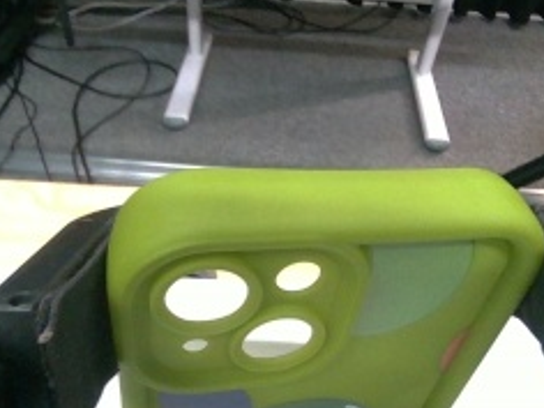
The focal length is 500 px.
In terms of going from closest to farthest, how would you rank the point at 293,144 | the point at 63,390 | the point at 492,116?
the point at 63,390 < the point at 293,144 < the point at 492,116

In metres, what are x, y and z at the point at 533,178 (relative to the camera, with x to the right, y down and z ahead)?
(0.646, -0.062, 1.227)

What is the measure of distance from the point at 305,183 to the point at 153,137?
1.383 metres

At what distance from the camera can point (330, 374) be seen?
9.5cm

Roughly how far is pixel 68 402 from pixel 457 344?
2.70 inches

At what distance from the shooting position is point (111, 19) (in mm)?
1819

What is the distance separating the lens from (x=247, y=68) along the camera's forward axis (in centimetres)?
167.3

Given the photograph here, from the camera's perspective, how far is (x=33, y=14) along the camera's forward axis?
1633mm

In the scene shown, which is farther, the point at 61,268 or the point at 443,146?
the point at 443,146

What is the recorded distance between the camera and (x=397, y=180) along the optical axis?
8.0cm

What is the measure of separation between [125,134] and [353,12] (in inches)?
43.34

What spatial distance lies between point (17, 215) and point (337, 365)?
341 millimetres

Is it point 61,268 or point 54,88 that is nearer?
point 61,268

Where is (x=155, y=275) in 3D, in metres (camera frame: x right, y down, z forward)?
(-0.017, 0.010, 0.073)

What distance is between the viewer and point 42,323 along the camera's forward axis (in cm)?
6.4

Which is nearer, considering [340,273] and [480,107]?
[340,273]

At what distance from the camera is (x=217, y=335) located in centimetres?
8.4

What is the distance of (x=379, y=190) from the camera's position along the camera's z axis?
0.255 feet

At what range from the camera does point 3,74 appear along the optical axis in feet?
4.967

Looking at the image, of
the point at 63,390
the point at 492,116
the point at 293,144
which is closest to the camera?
the point at 63,390

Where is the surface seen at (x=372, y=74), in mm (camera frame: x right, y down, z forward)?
(341, -439, 1705)

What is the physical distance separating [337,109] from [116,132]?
0.664 metres

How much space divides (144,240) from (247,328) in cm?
2.4
